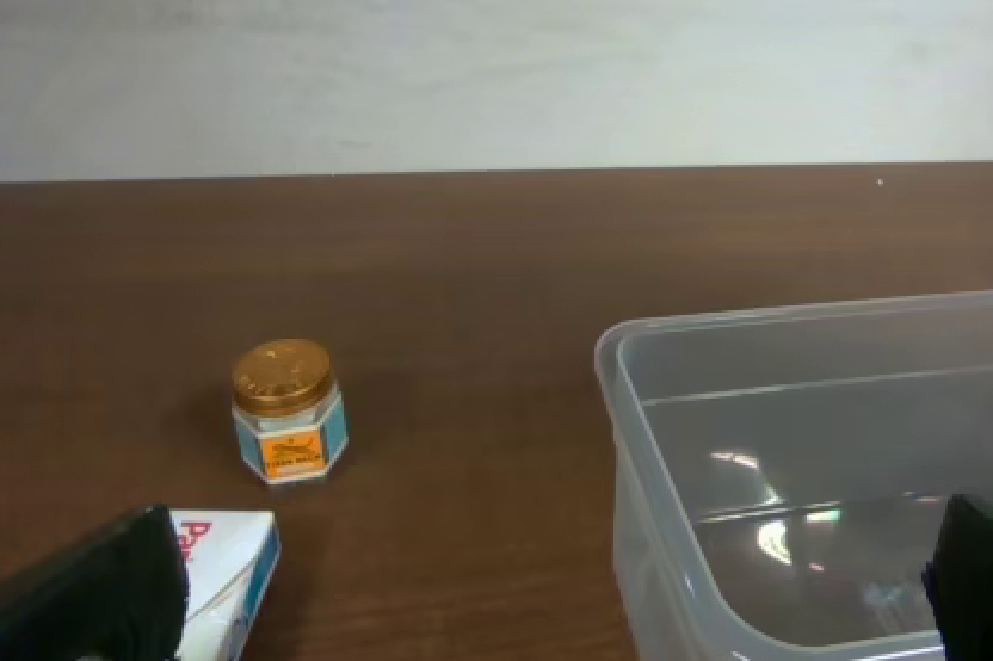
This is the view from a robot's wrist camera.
How far do I need to slide sideways to line up with the small jar near (290,411)? Report lengths in centimeters. Return JSON. Count left as positive.
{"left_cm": 10.9}

Is the container near (810,418) right of the gripper or left of it? Return JSON.
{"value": "right"}

If we only count the gripper's forward direction, how far is the container near (810,418) from the fingertips? Report lengths in centimeters. Return JSON.
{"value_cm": 17.0}

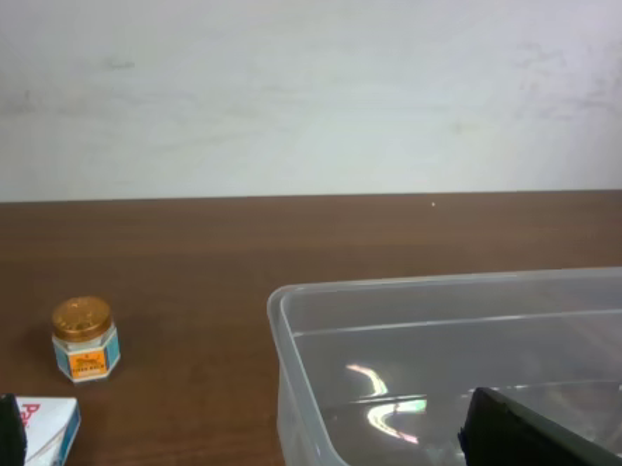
How far do I need to slide sideways to line up with the small jar near (86,341)? Report lengths in centimeters. Return JSON. Use signs: + is left.
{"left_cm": 10.9}

Is the container near (570,337) right of the gripper or left of it? Return JSON.
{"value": "right"}

If we only count the gripper's forward direction, how far is the small jar near (86,341) from the fingertips? Report lengths in centimeters. Return JSON.
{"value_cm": 17.7}

